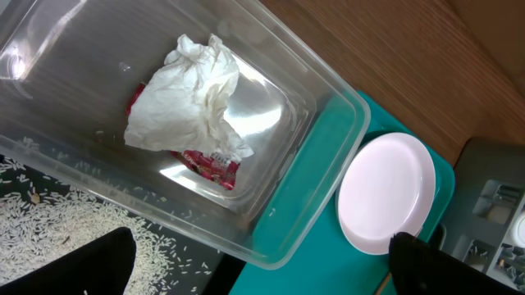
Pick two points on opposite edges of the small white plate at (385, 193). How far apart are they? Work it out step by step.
Physical span: about 18.8 cm
Edges: (359, 249), (415, 137)
Span in the image = sqrt((415 - 359)^2 + (249 - 137)^2) = 125 px
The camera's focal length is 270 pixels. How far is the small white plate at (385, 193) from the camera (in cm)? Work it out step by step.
Depth = focal length * physical span / span in the image = 270 * 18.8 / 125 = 40.6 cm
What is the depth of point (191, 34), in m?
0.287
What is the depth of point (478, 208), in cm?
41.8
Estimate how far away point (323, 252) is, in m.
0.394
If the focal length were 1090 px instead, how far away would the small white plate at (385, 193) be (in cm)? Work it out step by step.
Depth = focal length * physical span / span in the image = 1090 * 18.8 / 125 = 163.9 cm
